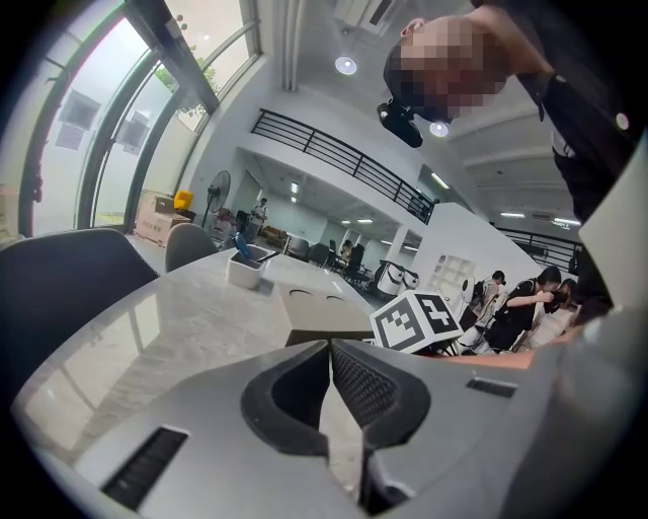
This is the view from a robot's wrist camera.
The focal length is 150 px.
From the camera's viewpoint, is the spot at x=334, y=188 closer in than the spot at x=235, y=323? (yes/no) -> No.
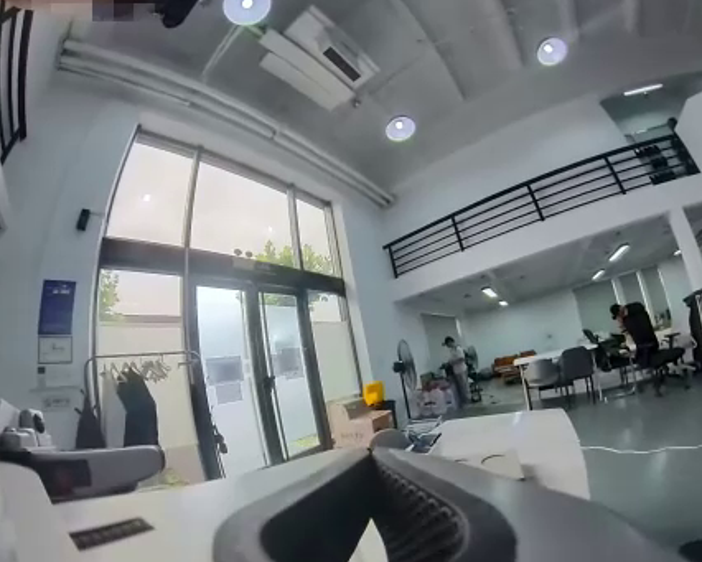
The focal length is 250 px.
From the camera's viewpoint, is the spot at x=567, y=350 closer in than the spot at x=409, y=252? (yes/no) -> Yes.
